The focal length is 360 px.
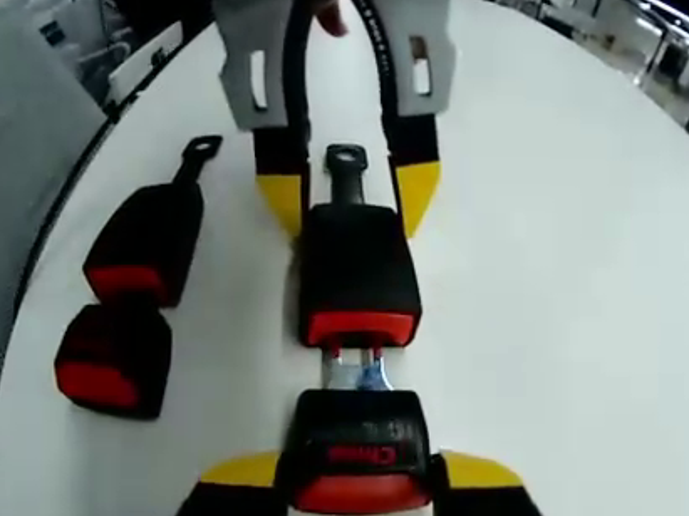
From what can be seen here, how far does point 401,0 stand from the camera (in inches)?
4.29

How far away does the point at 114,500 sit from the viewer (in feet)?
0.330

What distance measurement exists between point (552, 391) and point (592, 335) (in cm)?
5.3

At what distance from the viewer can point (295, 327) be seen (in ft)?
0.527

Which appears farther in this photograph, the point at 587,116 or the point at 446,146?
the point at 587,116

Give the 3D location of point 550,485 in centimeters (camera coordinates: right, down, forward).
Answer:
(9.5, 10.1, 11.7)

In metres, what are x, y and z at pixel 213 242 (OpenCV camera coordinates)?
(-0.073, -0.010, 0.190)

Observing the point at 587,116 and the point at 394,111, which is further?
the point at 587,116

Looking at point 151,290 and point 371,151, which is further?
point 371,151

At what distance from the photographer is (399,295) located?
0.454 ft

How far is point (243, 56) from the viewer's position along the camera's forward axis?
0.120m

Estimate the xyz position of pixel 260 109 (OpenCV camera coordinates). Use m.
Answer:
(-0.035, -0.063, 0.137)

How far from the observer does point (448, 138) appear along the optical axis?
0.281m

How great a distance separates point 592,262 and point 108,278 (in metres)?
0.294

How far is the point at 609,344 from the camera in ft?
0.546

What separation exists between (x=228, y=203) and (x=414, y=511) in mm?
194

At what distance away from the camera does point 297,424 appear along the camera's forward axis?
0.116 meters

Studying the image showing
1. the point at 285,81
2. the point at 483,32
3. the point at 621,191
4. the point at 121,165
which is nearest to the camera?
the point at 285,81

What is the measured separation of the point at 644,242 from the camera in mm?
234

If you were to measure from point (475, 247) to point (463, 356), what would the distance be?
73 mm

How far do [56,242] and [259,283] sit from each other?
16.1 cm

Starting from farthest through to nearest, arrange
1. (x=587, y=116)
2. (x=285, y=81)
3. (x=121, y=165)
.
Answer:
1. (x=587, y=116)
2. (x=121, y=165)
3. (x=285, y=81)

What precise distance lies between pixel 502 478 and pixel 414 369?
0.077 meters
